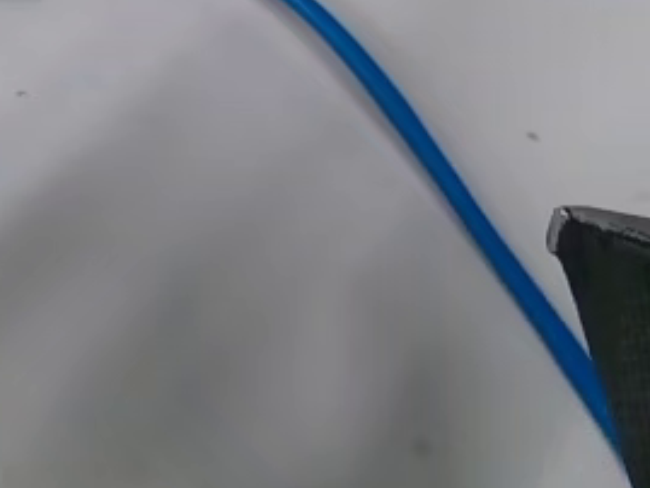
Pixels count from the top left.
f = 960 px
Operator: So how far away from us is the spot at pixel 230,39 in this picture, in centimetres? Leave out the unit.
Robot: 19.7
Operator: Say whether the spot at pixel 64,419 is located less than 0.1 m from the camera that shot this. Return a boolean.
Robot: false
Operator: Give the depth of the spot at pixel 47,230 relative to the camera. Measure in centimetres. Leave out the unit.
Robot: 16.9
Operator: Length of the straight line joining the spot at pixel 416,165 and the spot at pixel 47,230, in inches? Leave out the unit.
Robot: 2.8
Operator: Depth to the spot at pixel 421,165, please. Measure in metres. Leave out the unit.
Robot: 0.187
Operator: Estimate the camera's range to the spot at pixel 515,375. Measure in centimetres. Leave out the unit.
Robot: 16.7
